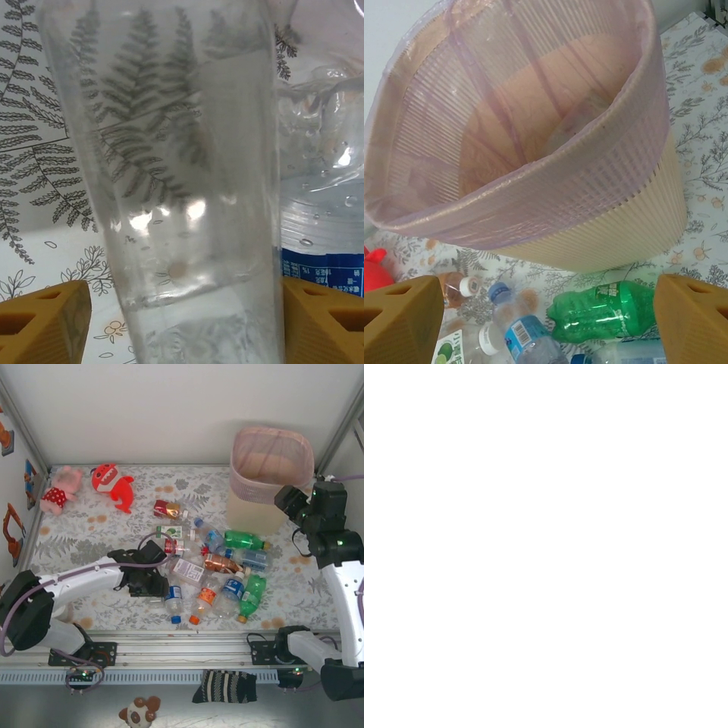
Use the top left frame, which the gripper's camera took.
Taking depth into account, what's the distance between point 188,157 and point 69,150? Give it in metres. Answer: 0.046 m
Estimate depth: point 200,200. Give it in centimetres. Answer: 12.9 cm
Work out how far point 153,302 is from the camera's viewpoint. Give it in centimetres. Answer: 14.2 cm
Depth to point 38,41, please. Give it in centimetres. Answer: 9.8 cm
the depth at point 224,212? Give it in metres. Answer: 0.133 m
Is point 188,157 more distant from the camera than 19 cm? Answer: no
